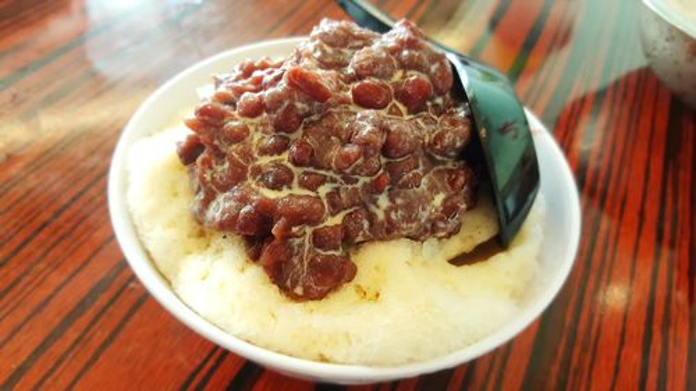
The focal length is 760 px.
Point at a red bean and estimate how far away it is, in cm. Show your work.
Pixel: (308, 84)
Edge pixels: (288, 70), (330, 96)
Size in pixels = sqrt((330 - 288)^2 + (96 - 70)^2) = 49 px
Real size ≈ 1.4 cm
Distance from the camera = focal length * real size / size in pixels = 760 * 1.4 / 49 = 21.7 cm
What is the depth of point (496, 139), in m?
0.224
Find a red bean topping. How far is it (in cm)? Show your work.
Pixel: (330, 152)
Edge pixels: (194, 208), (464, 105)
Size in pixels = sqrt((464 - 194)^2 + (208 - 105)^2) = 289 px
Real size ≈ 8.4 cm
Distance from the camera = focal length * real size / size in pixels = 760 * 8.4 / 289 = 22.1 cm
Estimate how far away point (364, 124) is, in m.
0.214
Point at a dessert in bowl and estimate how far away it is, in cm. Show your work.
Pixel: (372, 260)
Edge pixels: (113, 160), (564, 277)
Size in pixels = sqrt((564 - 113)^2 + (277 - 160)^2) = 466 px
Real size ≈ 13.4 cm
Distance from the camera = focal length * real size / size in pixels = 760 * 13.4 / 466 = 21.9 cm
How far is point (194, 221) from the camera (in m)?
0.233
